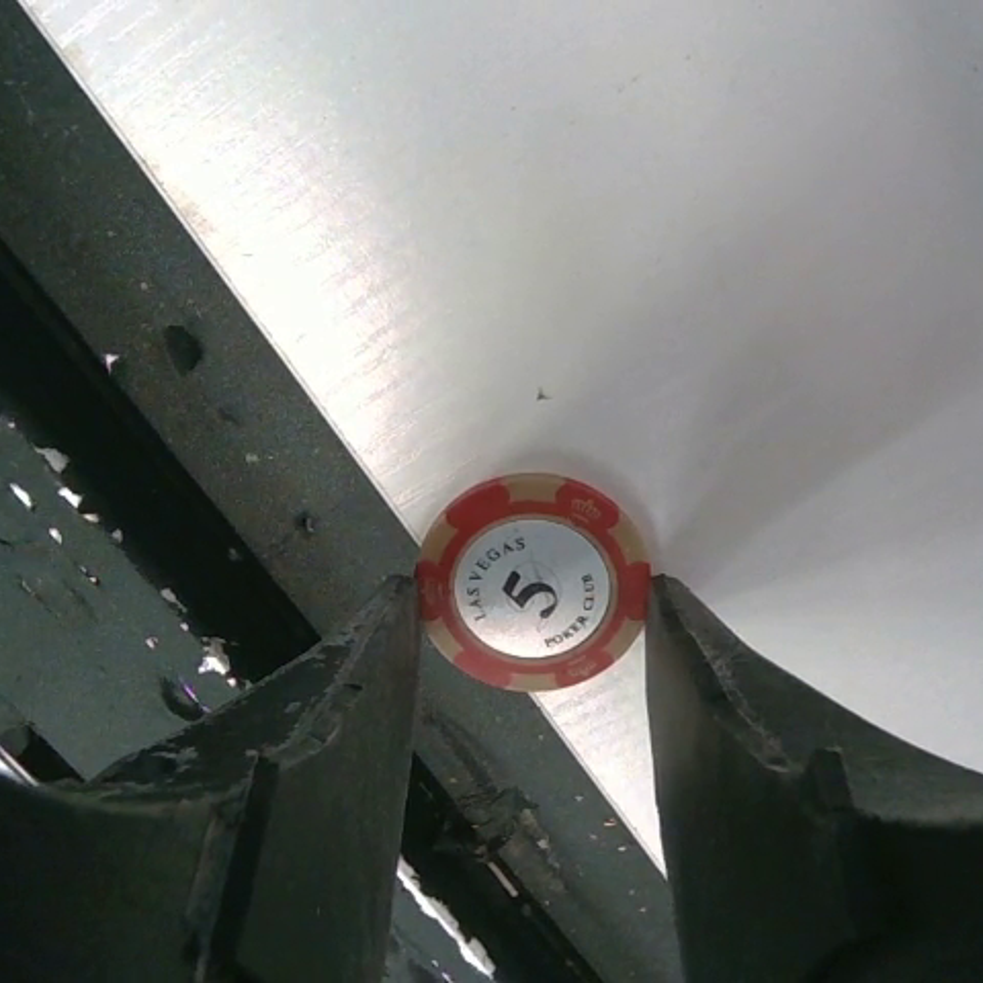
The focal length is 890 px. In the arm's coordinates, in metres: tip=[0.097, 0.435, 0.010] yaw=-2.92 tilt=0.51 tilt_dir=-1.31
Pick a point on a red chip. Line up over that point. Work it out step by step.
Red chip: pixel (533, 568)
Where the gripper would land: (534, 591)
Gap right in the image ≈ 0.000 m
Gap up in the image ≈ 0.006 m
Image right, in the arm's axes = (cos(yaw), sin(yaw)) = (cos(-2.92), sin(-2.92)) = (-0.976, -0.220)
Image up, in the arm's axes = (-sin(yaw), cos(yaw)) = (0.220, -0.976)
Move = gap right × image right + gap up × image up = 0.000 × (-0.976, -0.220) + 0.006 × (0.220, -0.976) = (0.001, -0.006) m
Target = tip + move = (0.097, 0.435) + (0.001, -0.006) = (0.098, 0.429) m
Distance to move = √(0.001² + (-0.006)²) = 0.006 m
Lined up before moving (within 0.02 m)? 0.006 < 0.02, so yes
